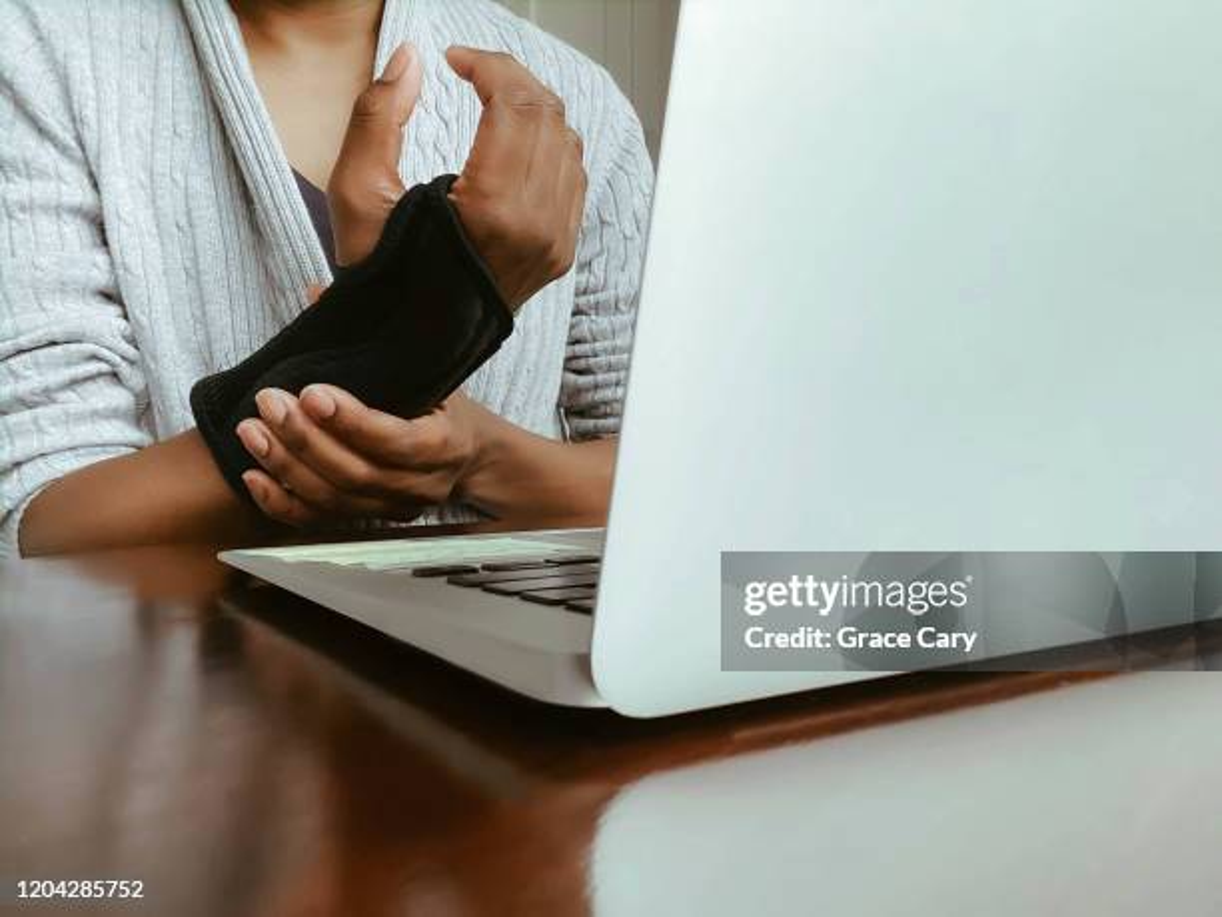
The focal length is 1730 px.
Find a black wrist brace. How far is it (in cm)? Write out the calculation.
Location: (372, 328)
Edges: (204, 440), (480, 260)
Span in pixels = √((480 − 204)² + (440 − 260)²) = 330 px
Actual span ≈ 17.0 cm
Depth = focal length × actual span ÷ span in pixels = 1730 × 17.0 ÷ 330 = 89.1 cm
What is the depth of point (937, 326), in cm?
48.2
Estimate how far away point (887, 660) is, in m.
0.502
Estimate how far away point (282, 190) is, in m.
1.301
